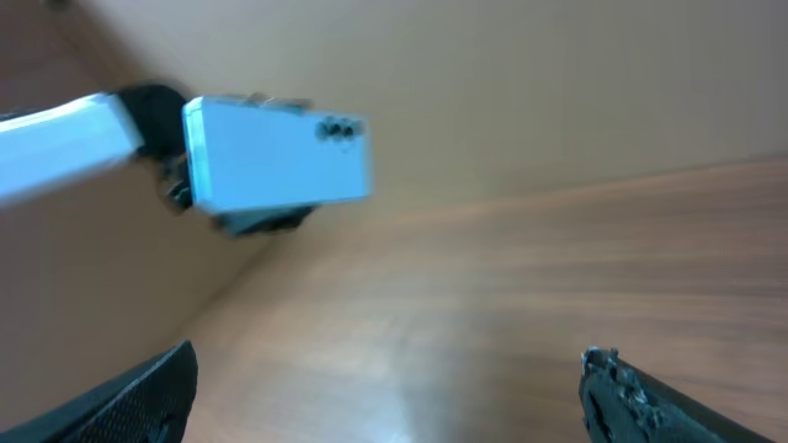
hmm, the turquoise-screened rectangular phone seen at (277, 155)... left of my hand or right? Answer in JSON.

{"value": "left"}

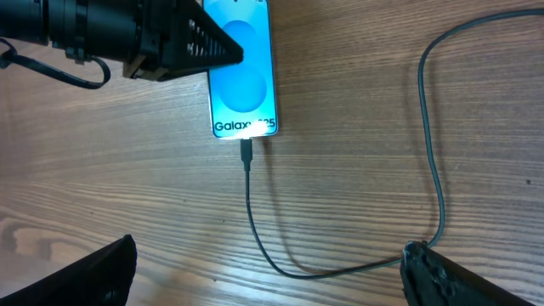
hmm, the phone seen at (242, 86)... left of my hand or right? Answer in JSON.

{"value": "left"}

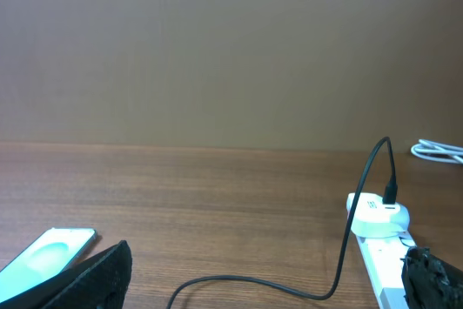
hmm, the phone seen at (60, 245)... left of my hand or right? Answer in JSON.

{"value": "left"}

